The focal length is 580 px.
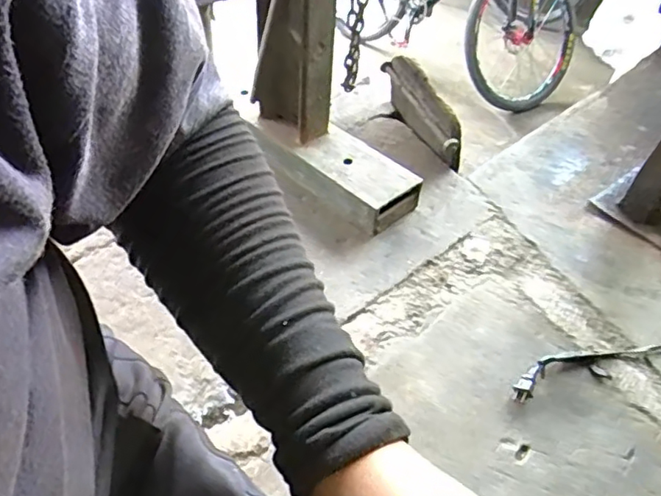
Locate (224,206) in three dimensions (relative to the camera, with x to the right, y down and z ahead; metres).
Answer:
(-0.050, -0.020, 0.275)

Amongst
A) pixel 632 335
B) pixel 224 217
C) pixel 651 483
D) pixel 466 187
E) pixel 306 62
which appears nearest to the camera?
pixel 224 217

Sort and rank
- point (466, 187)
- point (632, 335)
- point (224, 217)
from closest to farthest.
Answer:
1. point (224, 217)
2. point (632, 335)
3. point (466, 187)

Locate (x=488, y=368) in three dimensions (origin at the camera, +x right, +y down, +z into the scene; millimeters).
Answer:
(223, 169, 828)

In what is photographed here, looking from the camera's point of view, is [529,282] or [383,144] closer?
[529,282]

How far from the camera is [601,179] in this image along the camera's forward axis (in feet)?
3.820

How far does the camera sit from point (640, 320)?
0.902 meters

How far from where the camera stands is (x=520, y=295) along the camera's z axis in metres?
0.938

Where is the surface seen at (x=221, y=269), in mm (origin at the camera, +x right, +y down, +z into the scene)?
(-49, 10, 263)

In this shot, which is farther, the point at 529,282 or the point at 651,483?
the point at 529,282

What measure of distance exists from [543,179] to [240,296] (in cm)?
102.1

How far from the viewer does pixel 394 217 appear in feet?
3.342

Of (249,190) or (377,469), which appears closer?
(377,469)

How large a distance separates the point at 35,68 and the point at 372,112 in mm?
1263

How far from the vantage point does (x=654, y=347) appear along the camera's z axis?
862mm

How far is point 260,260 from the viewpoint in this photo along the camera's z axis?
27.1 cm

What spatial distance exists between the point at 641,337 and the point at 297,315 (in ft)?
2.577

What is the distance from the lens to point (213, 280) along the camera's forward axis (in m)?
0.265

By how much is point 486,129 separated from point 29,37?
2854 millimetres

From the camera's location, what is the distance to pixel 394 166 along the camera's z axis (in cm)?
107.2

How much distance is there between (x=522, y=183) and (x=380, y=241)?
1.118ft

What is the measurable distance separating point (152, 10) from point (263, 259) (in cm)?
11.8

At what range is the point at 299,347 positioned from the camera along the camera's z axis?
0.824ft
